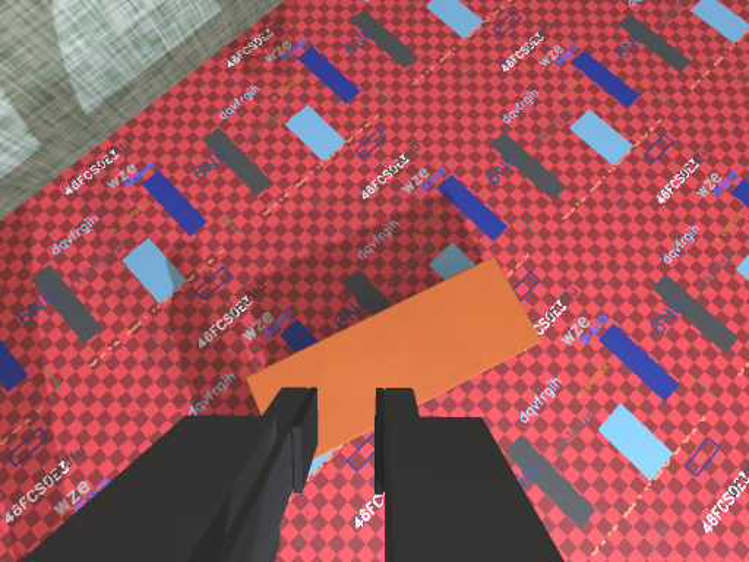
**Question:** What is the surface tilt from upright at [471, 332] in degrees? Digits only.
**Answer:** 90

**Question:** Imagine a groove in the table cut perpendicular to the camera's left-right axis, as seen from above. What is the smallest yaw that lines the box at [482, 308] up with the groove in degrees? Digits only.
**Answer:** 63

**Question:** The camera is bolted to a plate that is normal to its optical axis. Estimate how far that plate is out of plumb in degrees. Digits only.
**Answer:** 79

